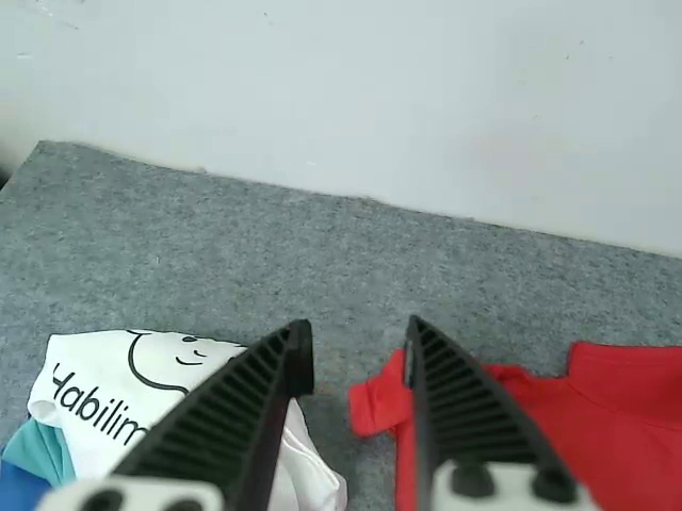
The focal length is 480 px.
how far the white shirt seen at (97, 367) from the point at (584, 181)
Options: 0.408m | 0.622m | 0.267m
0.408m
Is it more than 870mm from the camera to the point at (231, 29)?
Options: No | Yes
No
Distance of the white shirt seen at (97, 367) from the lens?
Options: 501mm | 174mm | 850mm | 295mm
295mm
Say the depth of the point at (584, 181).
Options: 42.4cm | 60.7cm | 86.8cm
42.4cm
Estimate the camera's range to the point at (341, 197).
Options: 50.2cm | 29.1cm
50.2cm
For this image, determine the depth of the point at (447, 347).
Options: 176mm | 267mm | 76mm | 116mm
116mm
